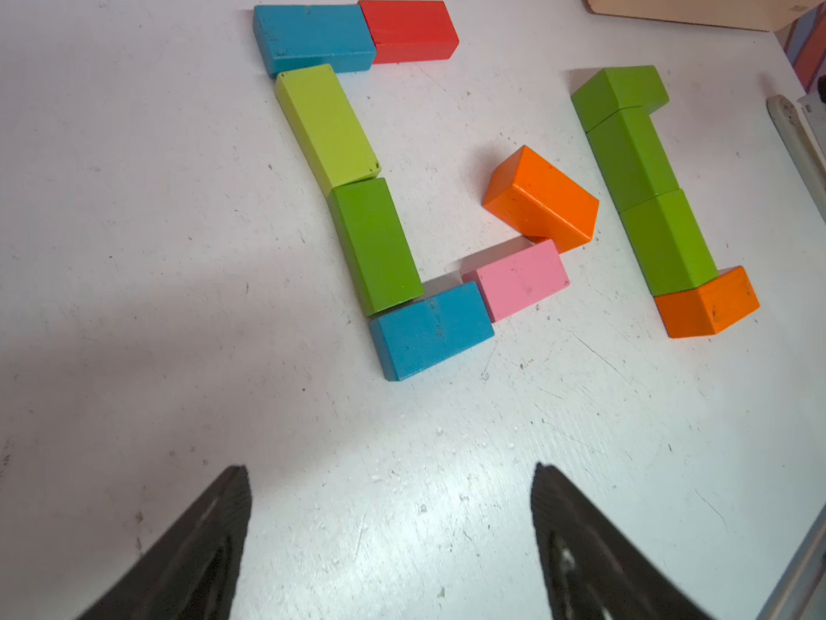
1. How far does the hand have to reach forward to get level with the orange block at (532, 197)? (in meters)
0.145 meters
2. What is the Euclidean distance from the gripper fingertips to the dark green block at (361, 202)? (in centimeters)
12.5 centimeters
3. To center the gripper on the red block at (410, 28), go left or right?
right
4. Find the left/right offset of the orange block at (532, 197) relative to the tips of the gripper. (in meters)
0.080 meters to the right
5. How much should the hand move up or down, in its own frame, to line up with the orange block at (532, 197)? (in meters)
0.026 meters up
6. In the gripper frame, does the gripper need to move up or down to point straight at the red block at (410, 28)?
up
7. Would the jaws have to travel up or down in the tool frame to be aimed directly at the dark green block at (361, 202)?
up
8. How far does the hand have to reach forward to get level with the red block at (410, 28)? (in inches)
7.9 inches
